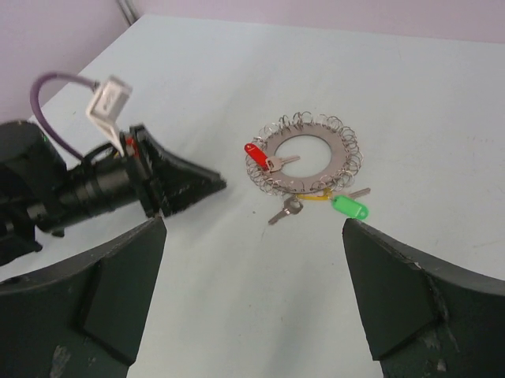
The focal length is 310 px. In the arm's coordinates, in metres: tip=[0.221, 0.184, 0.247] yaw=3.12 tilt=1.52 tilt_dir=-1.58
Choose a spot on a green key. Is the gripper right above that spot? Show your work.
Green key: pixel (342, 204)
Where the gripper would land: (301, 331)
Gap right in the picture ~ 0.069 m
Gap up in the picture ~ 0.154 m
Picture right, in the arm's axes = (cos(yaw), sin(yaw)) = (cos(3.12), sin(3.12)) = (-1.000, 0.022)
Picture up, in the arm's axes = (-sin(yaw), cos(yaw)) = (-0.022, -1.000)
Move = gap right * picture right + gap up * picture up = 0.069 * (-1.000, 0.022) + 0.154 * (-0.022, -1.000) = (-0.072, -0.152) m
Goal = tip + move = (0.221, 0.184) + (-0.072, -0.152) = (0.149, 0.032) m
Length of the move = sqrt((-0.072)**2 + (-0.152)**2) = 0.168 m
Lined up (within 0.02 m)? 0.168 >= 0.02, so no
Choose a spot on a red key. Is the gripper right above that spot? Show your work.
Red key: pixel (251, 149)
Where the gripper would land: (301, 331)
Gap right in the picture ~ -0.052 m
Gap up in the picture ~ 0.257 m
Picture right, in the arm's axes = (cos(yaw), sin(yaw)) = (cos(3.12), sin(3.12)) = (-1.000, 0.022)
Picture up, in the arm's axes = (-sin(yaw), cos(yaw)) = (-0.022, -1.000)
Move = gap right * picture right + gap up * picture up = -0.052 * (-1.000, 0.022) + 0.257 * (-0.022, -1.000) = (0.046, -0.258) m
Goal = tip + move = (0.221, 0.184) + (0.046, -0.258) = (0.267, -0.074) m
Length of the move = sqrt(0.046**2 + (-0.258)**2) = 0.262 m
Lined up (within 0.02 m)? 0.262 >= 0.02, so no
